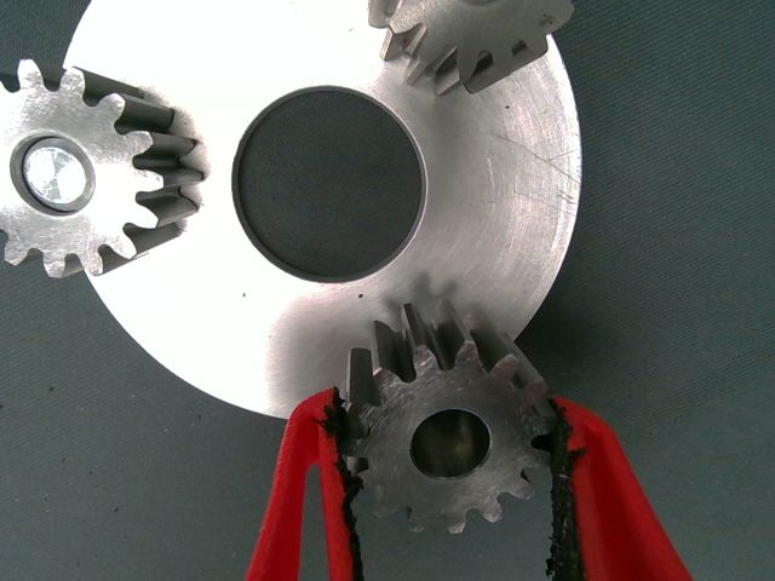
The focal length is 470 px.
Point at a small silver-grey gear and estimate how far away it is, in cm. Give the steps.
Location: (442, 442)
Edges: (348, 408), (551, 426)
Size in pixels = sqrt((551 - 348)^2 + (426 - 408)^2) = 204 px
Actual size: about 3.8 cm
Distance = focal length * actual size / size in pixels = 470 * 3.8 / 204 = 8.8 cm
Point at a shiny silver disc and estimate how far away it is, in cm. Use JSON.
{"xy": [509, 231], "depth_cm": 13.0}
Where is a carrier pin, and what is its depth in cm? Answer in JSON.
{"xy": [55, 173], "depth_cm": 9.1}
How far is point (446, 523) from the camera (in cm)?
9.4
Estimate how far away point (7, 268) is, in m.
0.124
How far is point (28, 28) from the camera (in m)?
0.110
